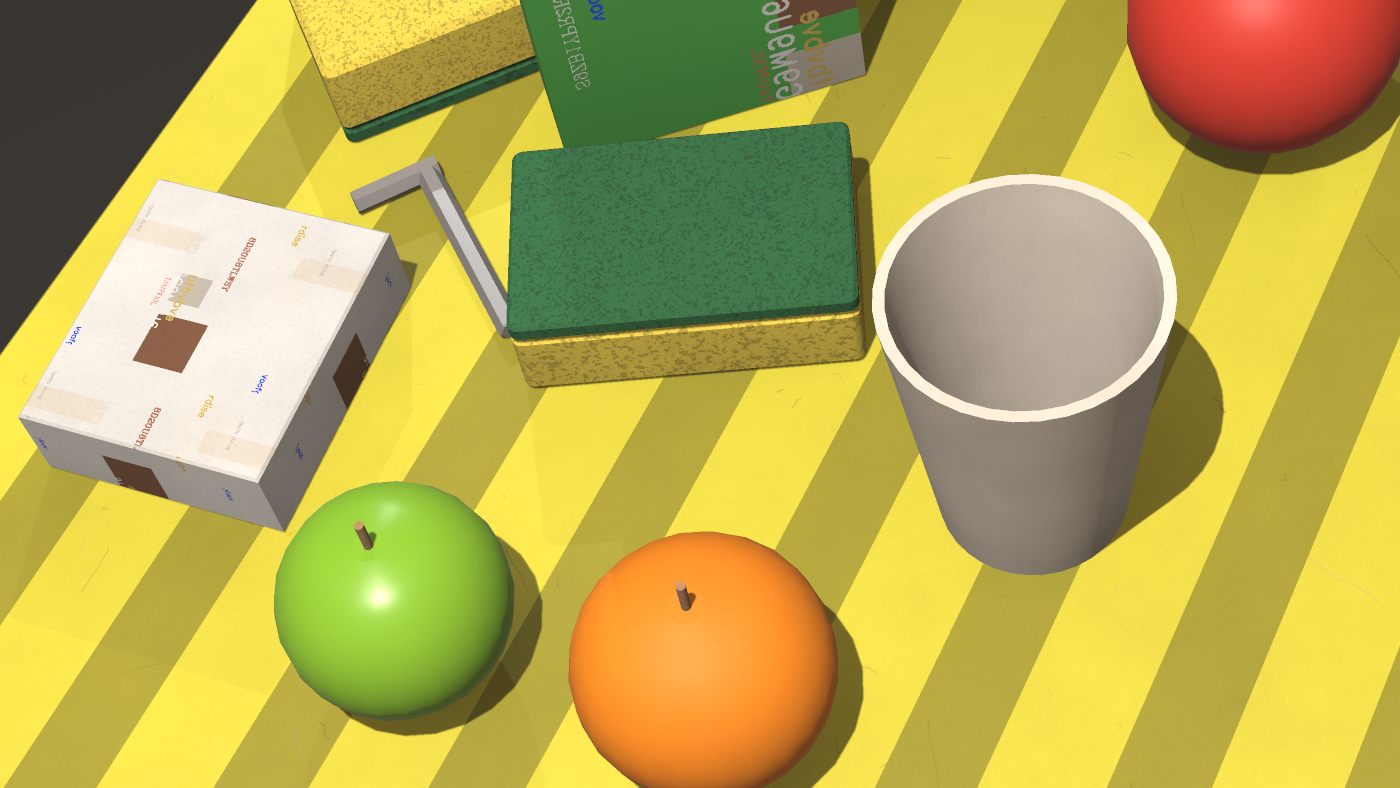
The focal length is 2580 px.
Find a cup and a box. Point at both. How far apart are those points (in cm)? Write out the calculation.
Cup: at (1027, 339), depth ≈ 67.6 cm
Box: at (218, 353), depth ≈ 71.7 cm
Offset in the image plane ≈ 22.0 cm
Depth offset = 71.7 - 67.6 = 4.1 cm
Straight-line distance = sqrt(offset in the image plane^2 + depth offset^2) = sqrt(22.0^2 + 4.1^2) = 22.4 cm
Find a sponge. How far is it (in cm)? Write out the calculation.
Pixel: (685, 255)
Edge pixels: (508, 269), (859, 239)
Apparent span = sqrt((859 - 508)^2 + (269 - 239)^2) = 352 px
Actual span ≈ 9.8 cm
Distance = focal length * actual span / apparent span = 2580 * 9.8 / 352 = 71.8 cm
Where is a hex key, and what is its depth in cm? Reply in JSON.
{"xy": [450, 224], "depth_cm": 75.9}
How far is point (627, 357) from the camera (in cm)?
71.7
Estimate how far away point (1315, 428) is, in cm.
69.0
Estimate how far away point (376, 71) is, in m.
0.77
